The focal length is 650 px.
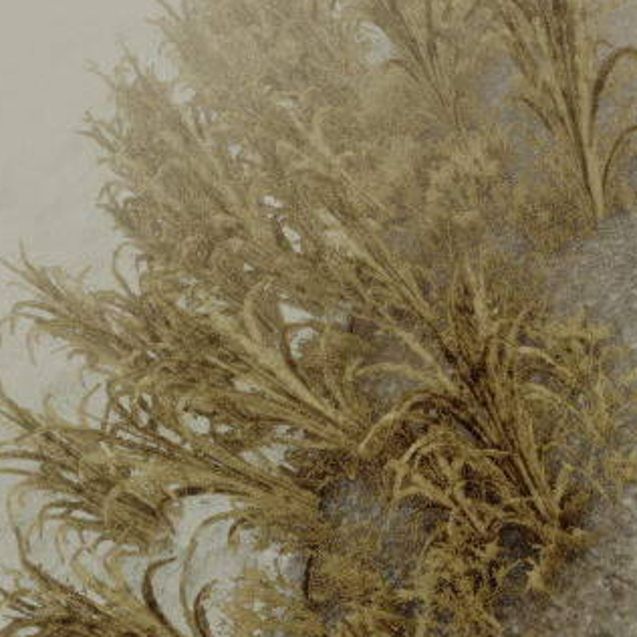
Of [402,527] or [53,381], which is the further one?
[53,381]

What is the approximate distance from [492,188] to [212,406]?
8.33 ft

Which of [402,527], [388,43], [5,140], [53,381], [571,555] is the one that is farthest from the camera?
[5,140]

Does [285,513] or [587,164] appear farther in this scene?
[587,164]

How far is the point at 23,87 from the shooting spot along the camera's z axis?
57.8ft

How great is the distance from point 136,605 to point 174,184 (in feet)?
14.0

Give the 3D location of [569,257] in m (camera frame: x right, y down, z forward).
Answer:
(1.71, -0.39, 4.31)

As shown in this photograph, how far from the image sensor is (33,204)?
38.7ft

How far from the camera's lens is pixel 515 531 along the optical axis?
127 inches

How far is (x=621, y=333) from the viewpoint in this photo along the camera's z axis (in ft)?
12.2

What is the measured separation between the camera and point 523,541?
3.18 m

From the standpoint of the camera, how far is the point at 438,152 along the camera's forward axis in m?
5.52

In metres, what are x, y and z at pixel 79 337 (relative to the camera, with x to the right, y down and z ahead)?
(-2.07, 0.22, 5.90)

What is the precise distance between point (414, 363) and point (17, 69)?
60.9 ft

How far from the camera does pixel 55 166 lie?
12.5 m

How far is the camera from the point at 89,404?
6.96m

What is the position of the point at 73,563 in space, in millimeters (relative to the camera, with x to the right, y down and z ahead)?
(-1230, 1260, 3256)

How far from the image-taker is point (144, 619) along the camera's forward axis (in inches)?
141

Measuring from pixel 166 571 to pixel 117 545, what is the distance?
63.4 inches

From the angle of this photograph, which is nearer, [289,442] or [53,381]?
[289,442]

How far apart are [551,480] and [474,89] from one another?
4.20m

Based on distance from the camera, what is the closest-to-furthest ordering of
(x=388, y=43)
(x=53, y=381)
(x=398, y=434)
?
(x=398, y=434)
(x=53, y=381)
(x=388, y=43)

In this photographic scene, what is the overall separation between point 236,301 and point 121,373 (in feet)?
5.49
